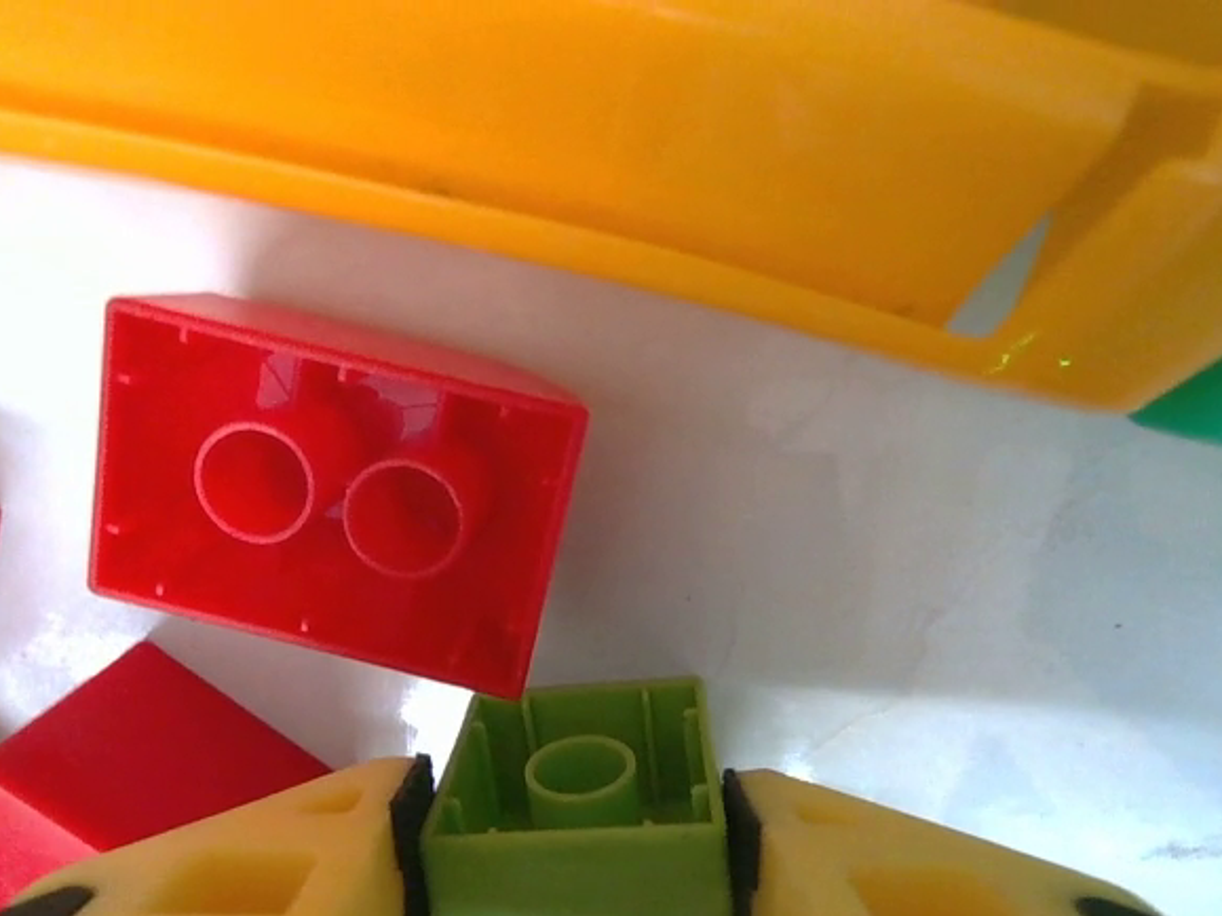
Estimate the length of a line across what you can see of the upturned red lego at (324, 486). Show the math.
Real span ~ 4.7 cm
Edge pixels: (100, 431), (559, 545)
Span in pixels = sqrt((559 - 100)**2 + (545 - 431)**2) = 473 px
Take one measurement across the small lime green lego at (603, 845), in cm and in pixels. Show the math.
Real span ~ 3.1 cm
Edge pixels: (423, 845), (727, 845)
Span in pixels = 727 - 423 = 304 px
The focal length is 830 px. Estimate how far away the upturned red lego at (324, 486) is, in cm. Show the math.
Distance = focal length * real span / span in pixels = 830 * 4.7 / 473 = 8.2 cm
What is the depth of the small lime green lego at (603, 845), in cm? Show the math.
Distance = focal length * real span / span in pixels = 830 * 3.1 / 304 = 8.5 cm
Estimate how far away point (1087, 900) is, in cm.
6.2
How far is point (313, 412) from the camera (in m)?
0.084
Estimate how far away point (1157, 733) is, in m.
0.107
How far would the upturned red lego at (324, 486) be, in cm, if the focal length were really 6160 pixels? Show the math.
Distance = focal length * real span / span in pixels = 6160 * 4.7 / 473 = 61.2 cm
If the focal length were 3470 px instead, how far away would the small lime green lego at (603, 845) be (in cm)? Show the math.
Distance = focal length * real span / span in pixels = 3470 * 3.1 / 304 = 35.4 cm
